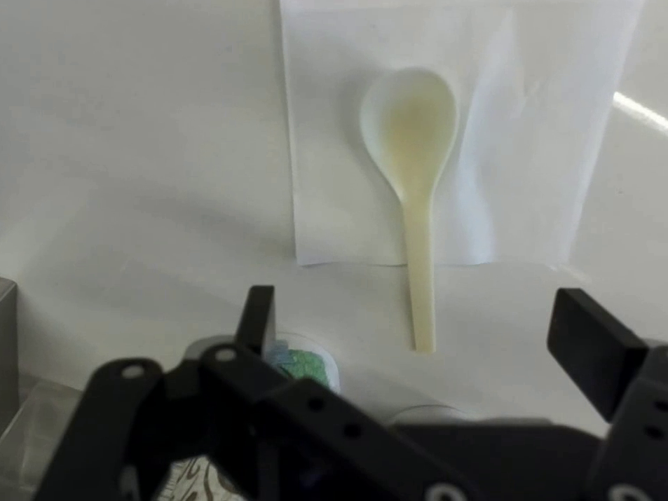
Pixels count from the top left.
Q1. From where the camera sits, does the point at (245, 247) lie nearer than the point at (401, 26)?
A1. No

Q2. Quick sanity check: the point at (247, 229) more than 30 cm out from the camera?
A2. No

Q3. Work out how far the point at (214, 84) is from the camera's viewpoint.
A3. Roughly 19.3 cm

